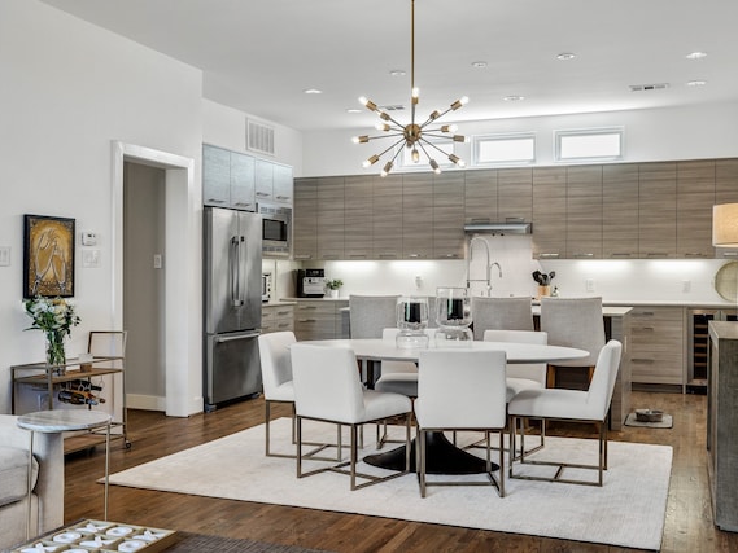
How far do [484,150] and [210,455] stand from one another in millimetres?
5137

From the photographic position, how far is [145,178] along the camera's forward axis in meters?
6.84

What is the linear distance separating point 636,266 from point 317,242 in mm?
3568

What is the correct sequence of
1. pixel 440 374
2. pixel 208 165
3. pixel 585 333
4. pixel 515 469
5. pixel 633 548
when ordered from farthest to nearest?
pixel 208 165 → pixel 585 333 → pixel 515 469 → pixel 440 374 → pixel 633 548

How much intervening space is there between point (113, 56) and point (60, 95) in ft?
2.17

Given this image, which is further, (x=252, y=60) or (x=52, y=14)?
(x=252, y=60)

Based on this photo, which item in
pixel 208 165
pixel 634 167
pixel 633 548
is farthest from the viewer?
pixel 634 167

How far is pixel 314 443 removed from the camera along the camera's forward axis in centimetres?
527

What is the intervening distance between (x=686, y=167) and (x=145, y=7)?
5.49m

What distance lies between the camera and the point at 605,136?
330 inches

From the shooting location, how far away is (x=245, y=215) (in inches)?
285

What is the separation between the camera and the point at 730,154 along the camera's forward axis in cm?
795

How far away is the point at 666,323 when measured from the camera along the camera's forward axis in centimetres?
784

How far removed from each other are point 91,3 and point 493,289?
536 cm

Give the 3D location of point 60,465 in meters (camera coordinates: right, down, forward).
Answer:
(-1.31, 0.81, 3.34)

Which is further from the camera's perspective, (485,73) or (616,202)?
(616,202)

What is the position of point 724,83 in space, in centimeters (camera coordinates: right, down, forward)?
(318, -173, 707)

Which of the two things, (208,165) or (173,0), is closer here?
(173,0)

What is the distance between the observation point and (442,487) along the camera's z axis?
4.28 meters

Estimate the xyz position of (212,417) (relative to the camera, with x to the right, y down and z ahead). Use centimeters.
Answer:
(-128, 115, 643)

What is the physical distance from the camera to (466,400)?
13.2 feet

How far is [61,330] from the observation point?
4.73 metres

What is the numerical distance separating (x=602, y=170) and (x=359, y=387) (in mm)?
5022
